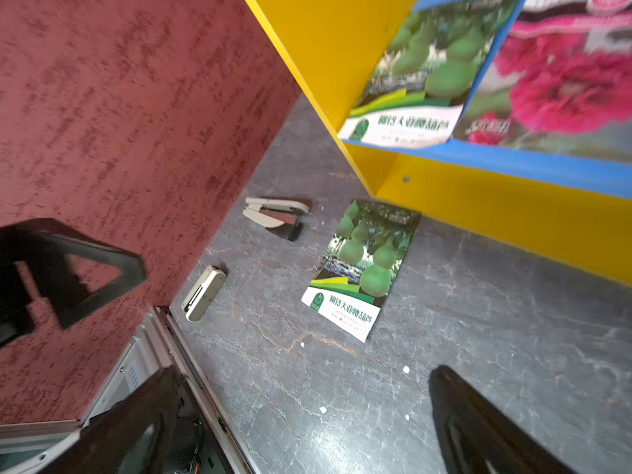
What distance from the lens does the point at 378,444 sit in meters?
0.301

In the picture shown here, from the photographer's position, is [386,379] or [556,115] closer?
[556,115]

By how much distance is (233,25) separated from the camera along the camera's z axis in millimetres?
544

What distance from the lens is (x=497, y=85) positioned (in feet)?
0.746

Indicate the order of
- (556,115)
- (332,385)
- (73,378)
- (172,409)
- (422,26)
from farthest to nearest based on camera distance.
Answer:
(73,378), (332,385), (422,26), (556,115), (172,409)

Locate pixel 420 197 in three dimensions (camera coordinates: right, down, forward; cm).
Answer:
(14.3, -5.1, 37.6)

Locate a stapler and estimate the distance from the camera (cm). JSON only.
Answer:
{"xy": [278, 216], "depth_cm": 48.2}

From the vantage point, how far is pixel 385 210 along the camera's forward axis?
39.8 centimetres

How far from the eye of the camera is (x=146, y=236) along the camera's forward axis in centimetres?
55.6

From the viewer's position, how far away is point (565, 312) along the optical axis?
0.885 feet

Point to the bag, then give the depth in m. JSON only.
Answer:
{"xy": [364, 267], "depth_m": 0.384}

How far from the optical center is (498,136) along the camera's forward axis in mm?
212

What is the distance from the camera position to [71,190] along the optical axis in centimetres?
43.9

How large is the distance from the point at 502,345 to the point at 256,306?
341mm

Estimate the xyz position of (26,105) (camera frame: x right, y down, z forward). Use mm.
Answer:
(-440, -186, 370)

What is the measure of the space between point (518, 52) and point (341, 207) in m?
0.272

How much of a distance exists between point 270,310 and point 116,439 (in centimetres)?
38.5

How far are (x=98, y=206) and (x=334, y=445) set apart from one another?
1.773ft

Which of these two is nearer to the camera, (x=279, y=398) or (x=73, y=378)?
(x=279, y=398)
